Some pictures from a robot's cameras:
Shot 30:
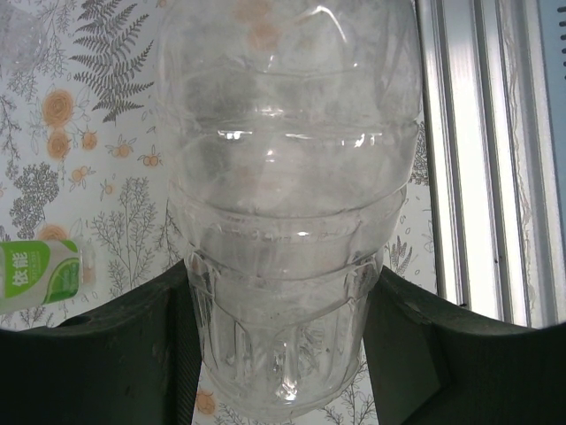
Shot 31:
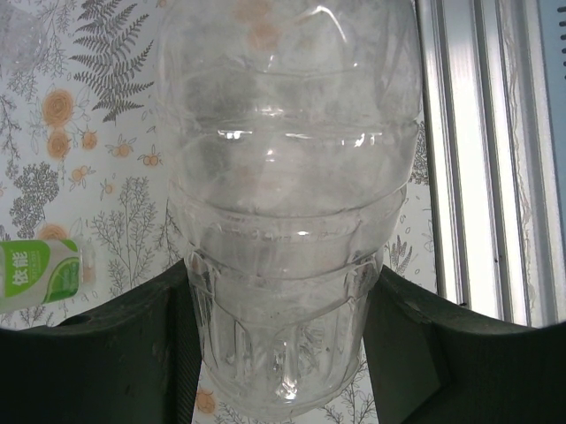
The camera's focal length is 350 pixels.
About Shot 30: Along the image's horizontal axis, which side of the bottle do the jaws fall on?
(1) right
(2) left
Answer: 1
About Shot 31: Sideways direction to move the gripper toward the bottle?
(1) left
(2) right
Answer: 1
